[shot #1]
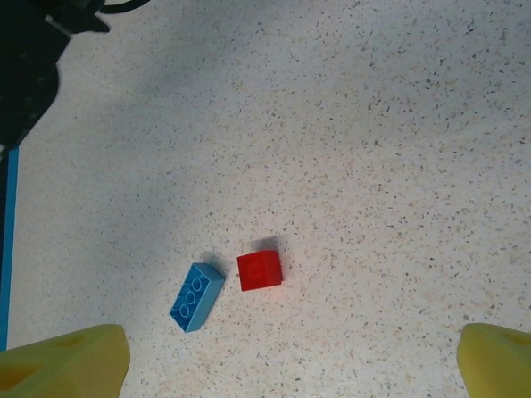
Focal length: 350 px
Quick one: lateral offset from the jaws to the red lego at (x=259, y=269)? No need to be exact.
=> 3 centimetres to the left
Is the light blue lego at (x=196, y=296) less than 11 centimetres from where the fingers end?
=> no
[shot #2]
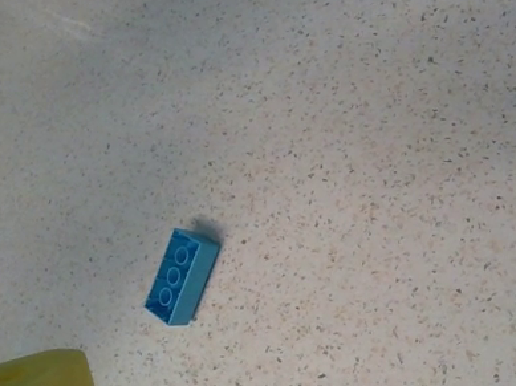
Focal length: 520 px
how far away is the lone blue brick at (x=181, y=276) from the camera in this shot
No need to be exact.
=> 37 centimetres
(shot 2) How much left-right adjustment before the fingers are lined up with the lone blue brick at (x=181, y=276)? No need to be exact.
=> 11 centimetres to the left
